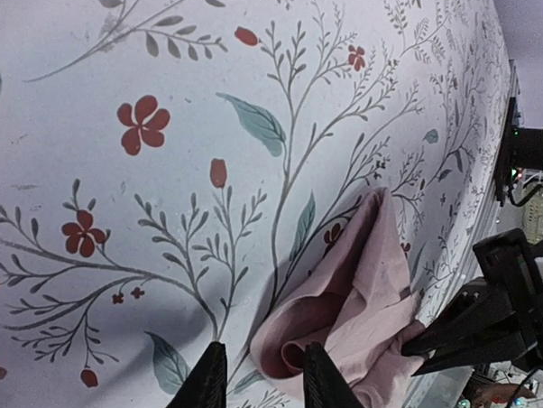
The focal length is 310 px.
range to the surface at <494, 204>: 348 millimetres
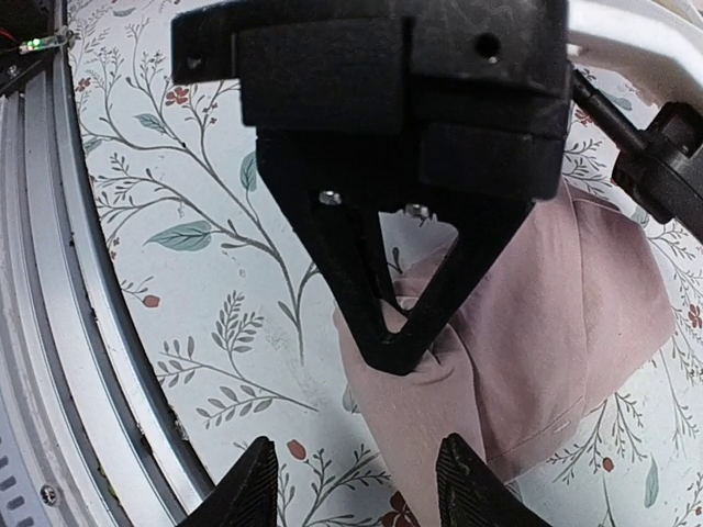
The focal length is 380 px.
range to the surface at <382, 221>: 160 millimetres
